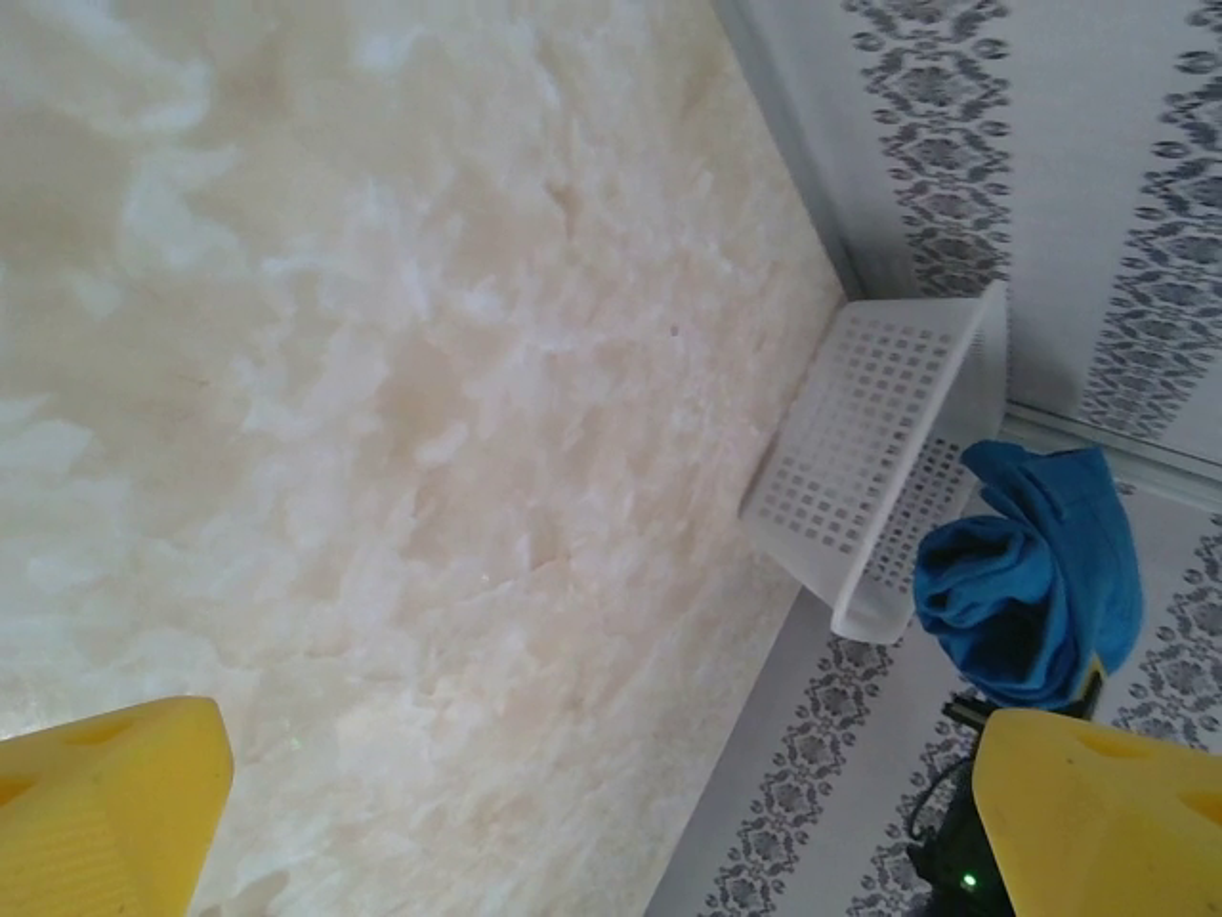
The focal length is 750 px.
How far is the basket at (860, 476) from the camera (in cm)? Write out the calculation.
Actual size ≈ 22.0 cm
Edges: (811, 591), (953, 299)
Size in the image = √((953 - 811)² + (591 - 299)²) = 325 px
Depth = focal length × actual size / size in the image = 750 × 22.0 / 325 = 50.8 cm
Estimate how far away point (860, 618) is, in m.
0.606
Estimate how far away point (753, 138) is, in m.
0.388
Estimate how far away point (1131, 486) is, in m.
0.748
